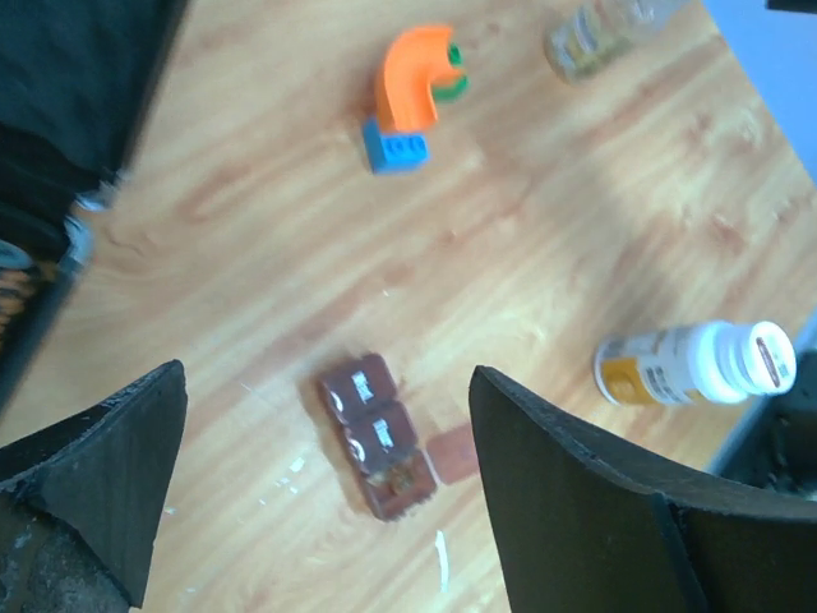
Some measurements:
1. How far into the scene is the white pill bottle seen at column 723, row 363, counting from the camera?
Along the camera's viewing axis, the white pill bottle seen at column 723, row 363 is 31.2 cm out.
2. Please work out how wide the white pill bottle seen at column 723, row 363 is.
The white pill bottle seen at column 723, row 363 is approximately 4.7 cm in width.
